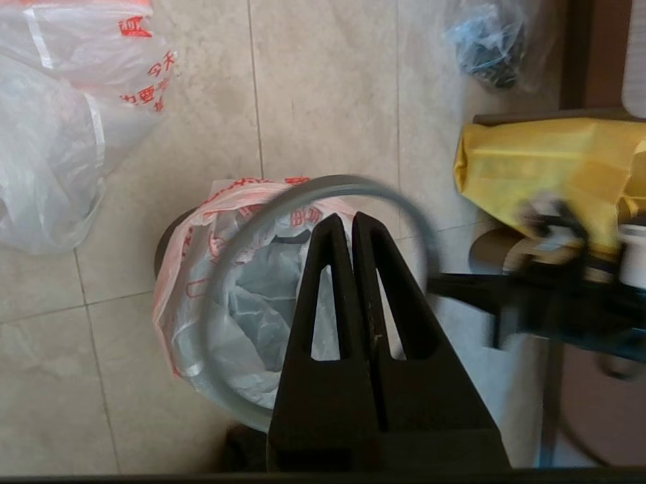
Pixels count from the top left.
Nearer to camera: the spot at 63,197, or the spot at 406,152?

the spot at 63,197

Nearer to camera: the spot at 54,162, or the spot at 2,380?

the spot at 54,162

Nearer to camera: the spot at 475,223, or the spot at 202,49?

the spot at 202,49

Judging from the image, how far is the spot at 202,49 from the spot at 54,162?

0.304 meters

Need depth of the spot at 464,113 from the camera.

0.956 meters

